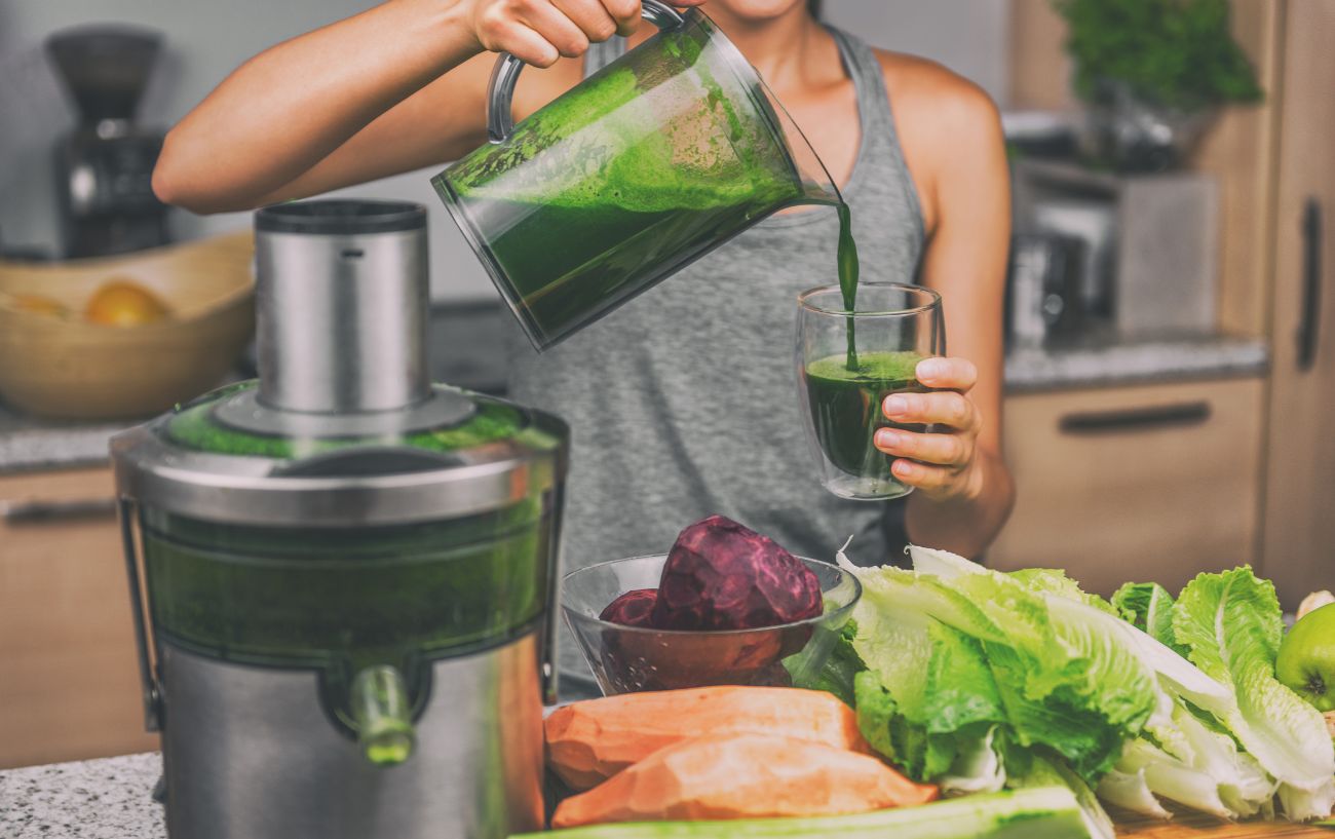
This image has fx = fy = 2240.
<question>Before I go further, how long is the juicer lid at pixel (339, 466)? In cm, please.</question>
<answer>approx. 20.3 cm</answer>
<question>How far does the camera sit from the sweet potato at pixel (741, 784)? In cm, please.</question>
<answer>approx. 111.8 cm</answer>
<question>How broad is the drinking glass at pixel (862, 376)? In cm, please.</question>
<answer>approx. 7.8 cm</answer>
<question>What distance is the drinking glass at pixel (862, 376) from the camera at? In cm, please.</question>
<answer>approx. 131.8 cm</answer>
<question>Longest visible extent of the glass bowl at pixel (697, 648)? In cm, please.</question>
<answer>approx. 14.4 cm</answer>
